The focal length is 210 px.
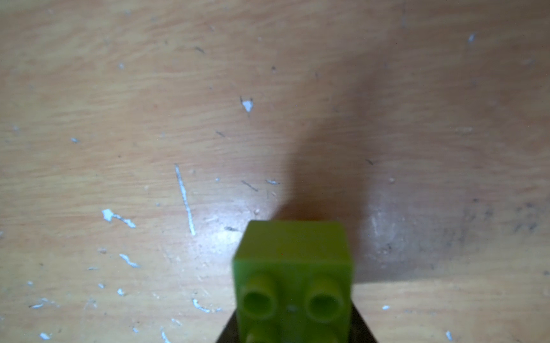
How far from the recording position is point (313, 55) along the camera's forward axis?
0.072m

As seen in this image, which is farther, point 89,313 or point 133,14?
point 89,313

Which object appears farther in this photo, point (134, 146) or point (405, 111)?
point (134, 146)

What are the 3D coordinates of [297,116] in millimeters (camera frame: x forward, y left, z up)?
(79, -9, 19)

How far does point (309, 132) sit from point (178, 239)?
7.8 centimetres

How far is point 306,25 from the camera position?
0.070 m

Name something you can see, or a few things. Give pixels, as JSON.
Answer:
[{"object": "small square lime-green brick", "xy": [293, 286]}]

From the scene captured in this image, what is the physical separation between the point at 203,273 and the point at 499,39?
14.3 centimetres

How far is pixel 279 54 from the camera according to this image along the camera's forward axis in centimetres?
7.4

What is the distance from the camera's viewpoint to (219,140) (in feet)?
0.285

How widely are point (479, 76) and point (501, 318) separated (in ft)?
0.336

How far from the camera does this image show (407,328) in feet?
0.325

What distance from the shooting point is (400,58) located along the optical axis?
0.068 m

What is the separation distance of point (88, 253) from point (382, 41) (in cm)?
16.2

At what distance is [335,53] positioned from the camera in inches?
2.79

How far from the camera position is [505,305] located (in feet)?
0.286

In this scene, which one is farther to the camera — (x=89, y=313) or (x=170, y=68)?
(x=89, y=313)

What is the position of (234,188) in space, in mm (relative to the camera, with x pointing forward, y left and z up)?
(92, 17, -7)
